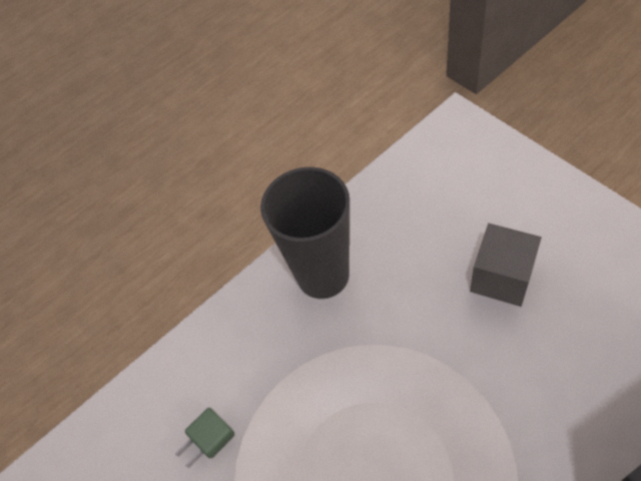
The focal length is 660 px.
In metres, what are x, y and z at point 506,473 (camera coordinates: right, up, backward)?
(0.132, -0.166, -0.470)

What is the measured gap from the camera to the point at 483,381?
0.521 metres

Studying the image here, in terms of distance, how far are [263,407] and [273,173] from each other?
1225 millimetres

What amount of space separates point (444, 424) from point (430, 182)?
23.2 cm

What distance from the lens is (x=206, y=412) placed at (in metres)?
0.519

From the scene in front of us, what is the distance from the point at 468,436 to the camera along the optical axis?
490 mm

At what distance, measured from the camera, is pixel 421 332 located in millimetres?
549

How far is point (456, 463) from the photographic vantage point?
48.6 centimetres

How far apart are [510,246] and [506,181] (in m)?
0.106

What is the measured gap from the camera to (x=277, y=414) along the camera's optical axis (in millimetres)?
515

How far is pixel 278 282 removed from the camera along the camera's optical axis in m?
0.591

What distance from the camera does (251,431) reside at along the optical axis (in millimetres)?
508

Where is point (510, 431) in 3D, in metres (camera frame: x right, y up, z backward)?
(0.143, -0.144, -0.499)

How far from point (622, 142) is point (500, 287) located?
1.267 metres

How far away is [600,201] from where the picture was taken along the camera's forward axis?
1.946 feet

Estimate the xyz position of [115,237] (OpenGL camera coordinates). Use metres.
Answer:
(-0.512, 0.006, -1.656)

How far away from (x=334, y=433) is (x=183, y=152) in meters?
1.376

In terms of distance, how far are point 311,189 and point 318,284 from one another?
79 mm
